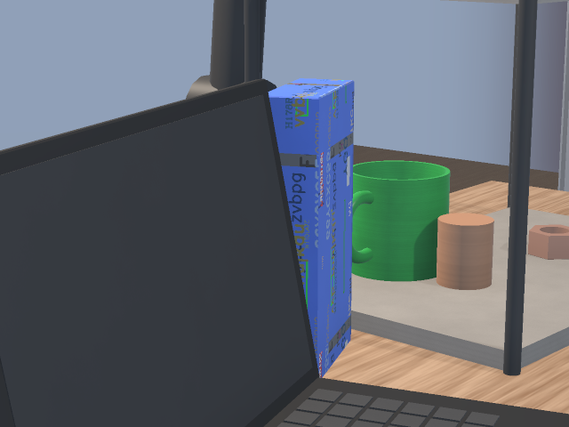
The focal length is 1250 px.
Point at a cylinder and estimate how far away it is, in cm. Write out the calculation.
Position in the image: (465, 251)
Edge pixels: (464, 289), (466, 213)
Apparent size = √((466 - 464)² + (289 - 213)²) = 76 px
Actual size ≈ 6.1 cm
Depth = focal length · actual size / apparent size = 1250 · 6.1 / 76 = 100.3 cm
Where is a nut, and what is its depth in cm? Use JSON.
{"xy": [548, 242], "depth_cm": 103.9}
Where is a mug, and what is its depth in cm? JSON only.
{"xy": [397, 219], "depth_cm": 96.7}
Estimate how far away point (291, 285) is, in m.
0.754
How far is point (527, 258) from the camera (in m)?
1.046
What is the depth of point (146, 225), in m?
0.606
